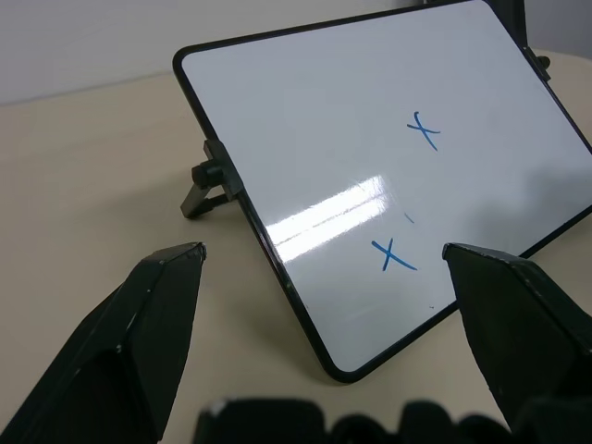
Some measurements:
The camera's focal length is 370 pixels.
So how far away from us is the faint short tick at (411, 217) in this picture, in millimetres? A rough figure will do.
214 millimetres

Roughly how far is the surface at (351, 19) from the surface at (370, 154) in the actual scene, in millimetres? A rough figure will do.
109 millimetres

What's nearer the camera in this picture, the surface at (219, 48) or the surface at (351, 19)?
the surface at (219, 48)

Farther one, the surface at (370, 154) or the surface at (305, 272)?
the surface at (370, 154)

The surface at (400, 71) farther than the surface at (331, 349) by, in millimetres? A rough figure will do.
75 millimetres

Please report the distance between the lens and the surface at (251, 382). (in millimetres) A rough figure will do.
178 millimetres

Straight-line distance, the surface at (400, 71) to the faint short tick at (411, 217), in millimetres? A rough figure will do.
110 millimetres

